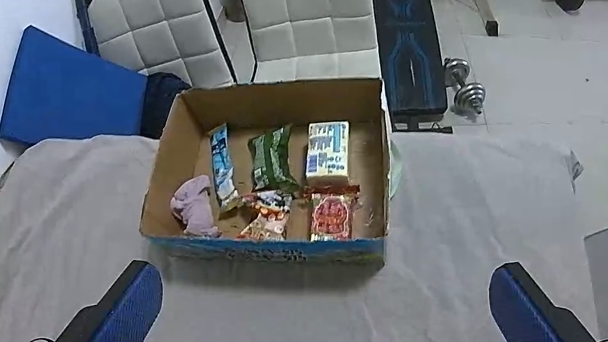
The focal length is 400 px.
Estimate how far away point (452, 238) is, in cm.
54.4
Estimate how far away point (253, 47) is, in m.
1.239
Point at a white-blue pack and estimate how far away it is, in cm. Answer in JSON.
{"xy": [329, 151], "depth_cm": 59.9}
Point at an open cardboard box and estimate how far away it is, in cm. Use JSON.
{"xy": [262, 98], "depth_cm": 63.7}
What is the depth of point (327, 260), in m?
0.540
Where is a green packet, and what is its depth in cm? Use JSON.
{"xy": [271, 159], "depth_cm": 61.5}
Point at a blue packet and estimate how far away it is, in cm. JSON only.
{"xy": [223, 172], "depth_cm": 64.0}
